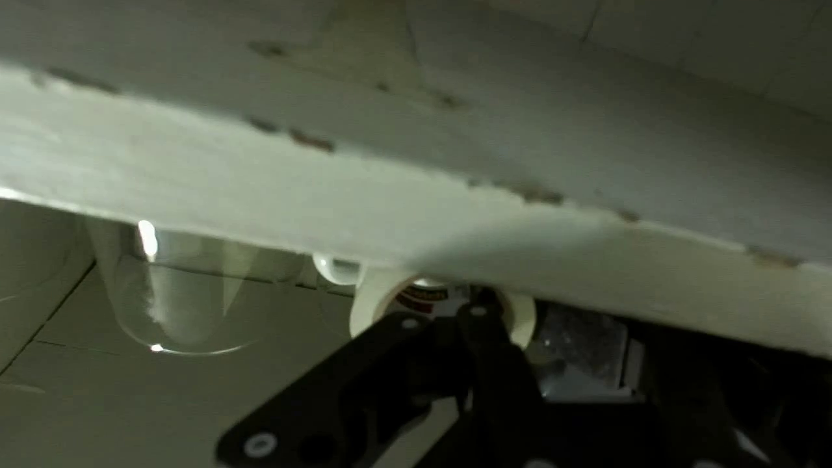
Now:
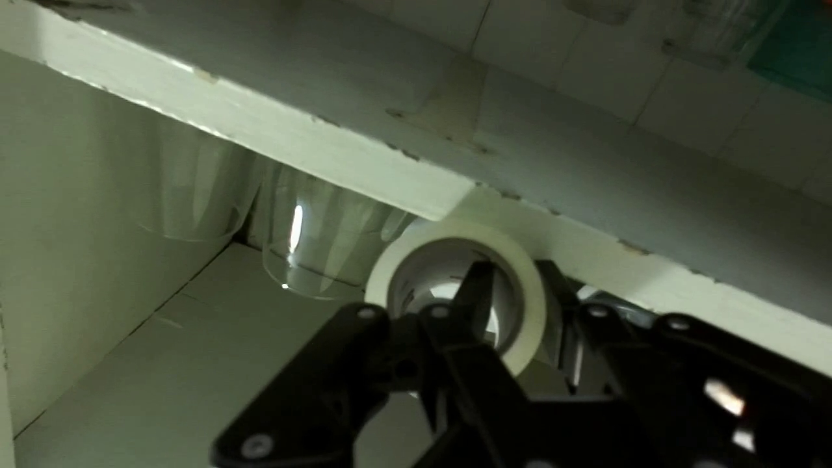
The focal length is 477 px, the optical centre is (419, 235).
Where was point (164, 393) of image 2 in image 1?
out of view
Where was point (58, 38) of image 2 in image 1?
out of view
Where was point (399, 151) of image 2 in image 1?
[283, 134]
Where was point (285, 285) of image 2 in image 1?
[156, 345]
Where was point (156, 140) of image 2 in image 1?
out of view
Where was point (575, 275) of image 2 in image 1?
[661, 314]
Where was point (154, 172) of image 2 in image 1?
out of view
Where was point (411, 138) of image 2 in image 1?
[310, 97]
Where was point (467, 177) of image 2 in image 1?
[448, 171]
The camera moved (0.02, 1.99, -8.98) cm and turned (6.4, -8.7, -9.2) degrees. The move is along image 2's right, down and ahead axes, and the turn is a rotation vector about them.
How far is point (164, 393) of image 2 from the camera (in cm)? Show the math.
Same point in image 1: out of view, so can't triangulate
Estimated depth ≈ 36.6 cm
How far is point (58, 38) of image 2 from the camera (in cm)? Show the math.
Same point in image 1: out of view, so can't triangulate
Estimated depth ≈ 15.9 cm
